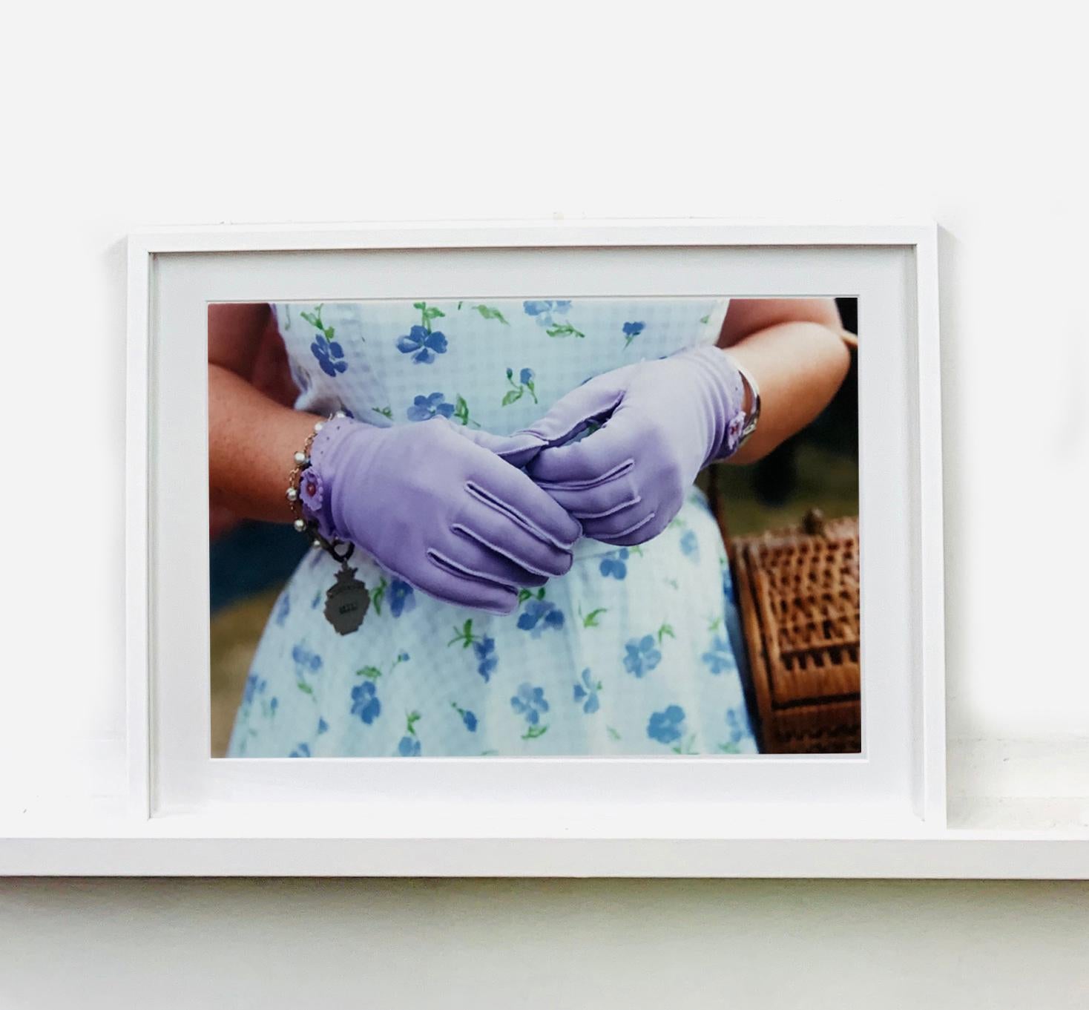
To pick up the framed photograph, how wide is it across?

About 50.0 cm.

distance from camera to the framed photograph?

About 97.8 cm.

